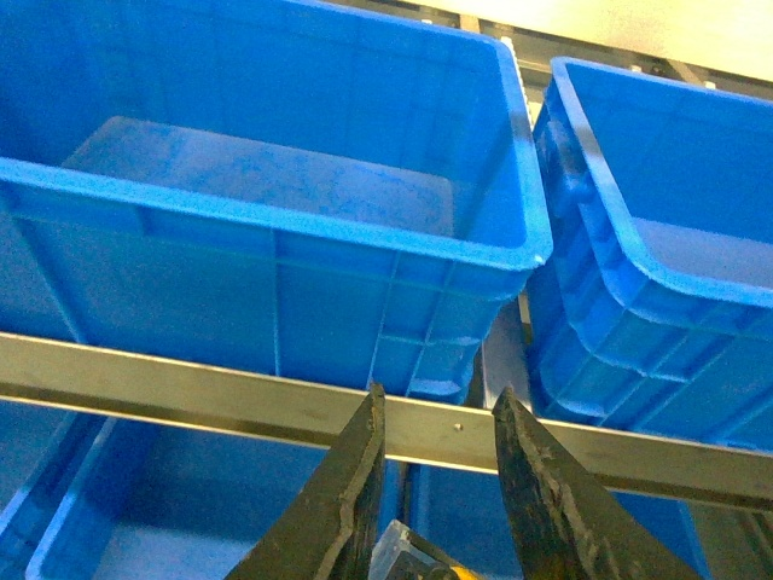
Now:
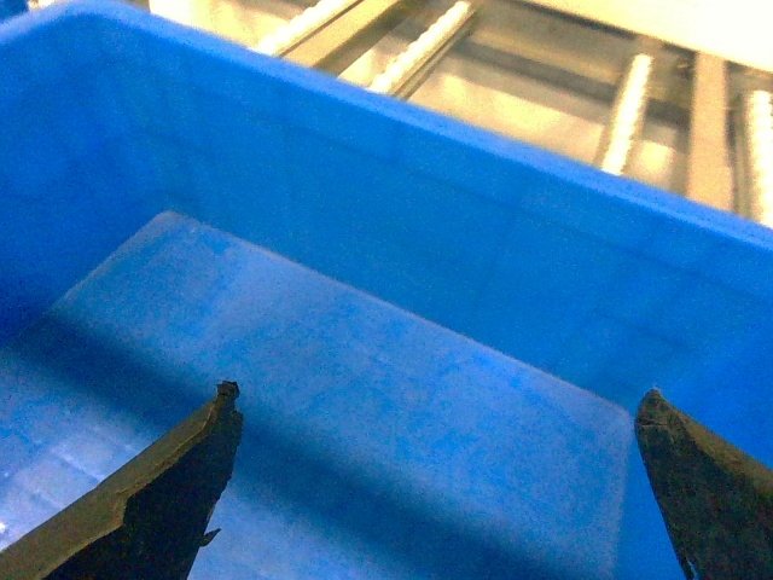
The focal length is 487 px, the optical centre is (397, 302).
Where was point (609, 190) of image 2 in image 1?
[396, 22]
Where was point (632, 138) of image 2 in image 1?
hidden
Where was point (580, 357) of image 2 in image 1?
[412, 147]
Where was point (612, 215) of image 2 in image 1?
[403, 37]
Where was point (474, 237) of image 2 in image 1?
[337, 73]
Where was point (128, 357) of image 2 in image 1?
hidden
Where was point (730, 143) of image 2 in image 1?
hidden
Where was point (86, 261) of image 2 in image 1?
[71, 143]
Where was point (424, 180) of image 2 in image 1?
[303, 39]
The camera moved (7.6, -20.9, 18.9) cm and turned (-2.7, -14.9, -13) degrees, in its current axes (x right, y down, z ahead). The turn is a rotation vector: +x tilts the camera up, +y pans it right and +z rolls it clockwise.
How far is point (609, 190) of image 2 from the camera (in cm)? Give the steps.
Same point in image 1: (396, 22)
Lens distortion: small
With the camera's turn undone = (396, 22) rotated by (2.7, 14.9, 13) degrees = (599, -3)
Parallax in y = -3 - 190 = -193 px
Pixels from centre = -3 - 302 = -305 px
Depth = (focal length * move down - pixels from centre * move ahead) / parallax = (487 * (-20.9) - (-305) * 18.9) / (-193) = (-10178.3 - (-5764.5)) / (-193) = -4413.8 / (-193) = 22.9 cm
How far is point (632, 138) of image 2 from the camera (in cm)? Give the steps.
Same point in image 1: hidden, so can't triangulate
Depth: about 60.5 cm
